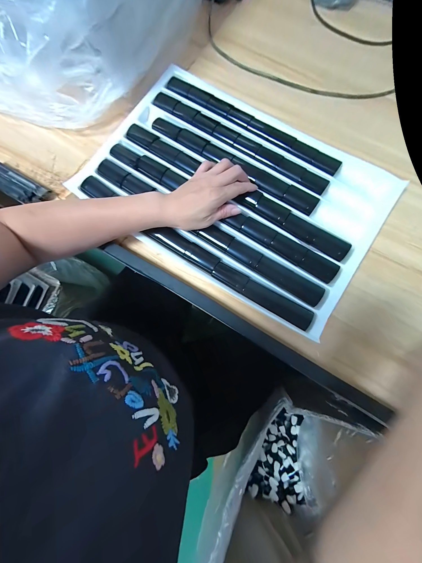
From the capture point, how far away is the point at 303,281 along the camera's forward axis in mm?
342

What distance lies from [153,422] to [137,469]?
0.145 feet

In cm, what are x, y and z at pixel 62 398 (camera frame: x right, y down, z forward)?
(-13.3, 10.5, 18.3)

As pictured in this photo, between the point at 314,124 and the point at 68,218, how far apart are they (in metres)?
0.501

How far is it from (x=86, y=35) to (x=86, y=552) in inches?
22.96

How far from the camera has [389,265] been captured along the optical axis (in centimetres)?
35.6

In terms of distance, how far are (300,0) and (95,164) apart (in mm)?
588

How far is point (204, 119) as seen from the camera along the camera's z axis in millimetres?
393

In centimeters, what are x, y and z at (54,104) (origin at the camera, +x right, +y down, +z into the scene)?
(-28.5, -32.2, 37.4)

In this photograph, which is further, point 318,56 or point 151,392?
point 318,56

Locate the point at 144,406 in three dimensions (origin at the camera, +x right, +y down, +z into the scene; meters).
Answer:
(-0.073, 0.137, 0.224)

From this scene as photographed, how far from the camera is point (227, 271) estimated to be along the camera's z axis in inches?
13.65

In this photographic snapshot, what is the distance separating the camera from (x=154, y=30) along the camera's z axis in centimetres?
36.8

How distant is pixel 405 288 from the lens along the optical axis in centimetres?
34.7

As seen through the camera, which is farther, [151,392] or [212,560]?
[212,560]

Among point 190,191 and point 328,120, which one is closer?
point 190,191

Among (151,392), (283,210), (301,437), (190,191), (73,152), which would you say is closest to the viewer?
(151,392)

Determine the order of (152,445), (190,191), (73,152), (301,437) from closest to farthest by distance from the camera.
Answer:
(152,445) < (190,191) < (73,152) < (301,437)

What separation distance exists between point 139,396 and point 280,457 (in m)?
0.893

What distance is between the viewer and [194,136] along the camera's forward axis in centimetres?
38.7

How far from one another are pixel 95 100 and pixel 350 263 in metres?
0.539

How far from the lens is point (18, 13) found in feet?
1.047

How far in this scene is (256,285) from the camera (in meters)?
0.341
